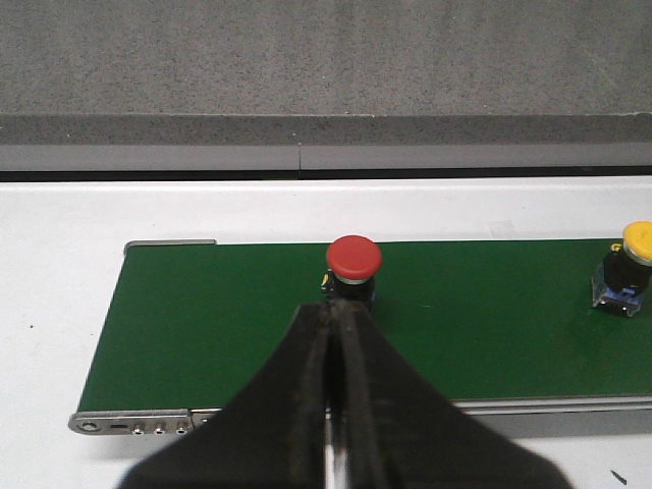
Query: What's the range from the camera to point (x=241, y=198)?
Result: about 58.5cm
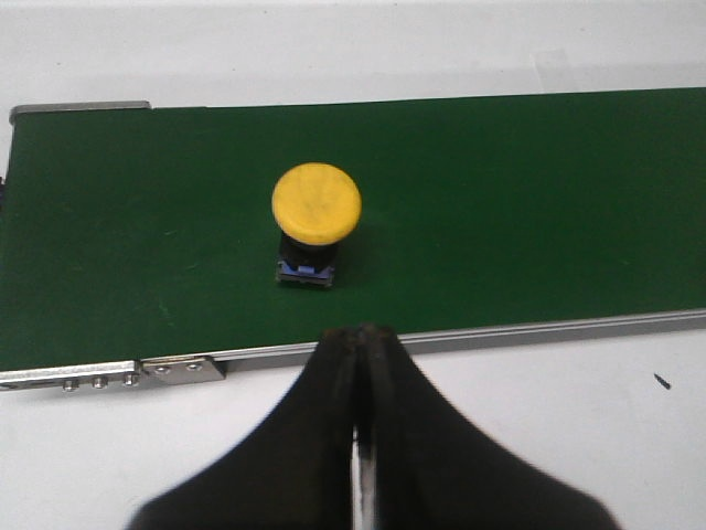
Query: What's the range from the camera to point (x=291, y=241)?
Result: about 25.6cm
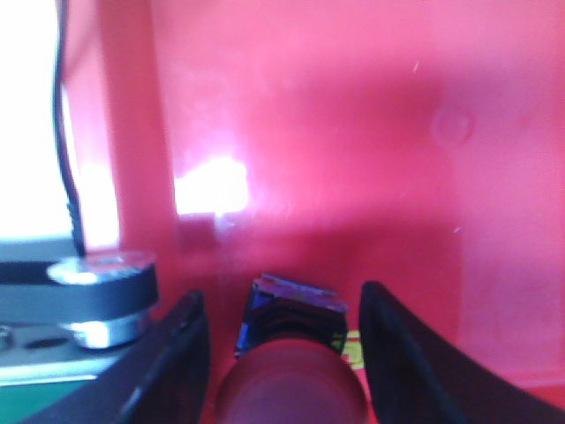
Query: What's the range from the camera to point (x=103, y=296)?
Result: about 11.2cm
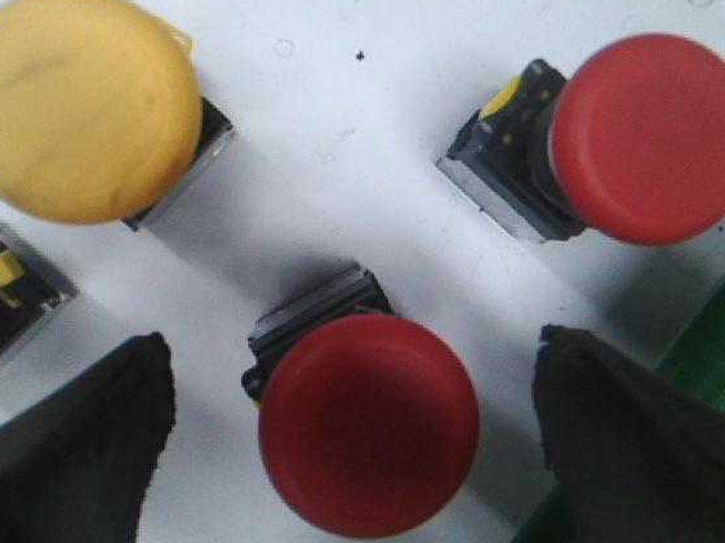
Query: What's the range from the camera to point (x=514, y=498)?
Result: about 20.0cm
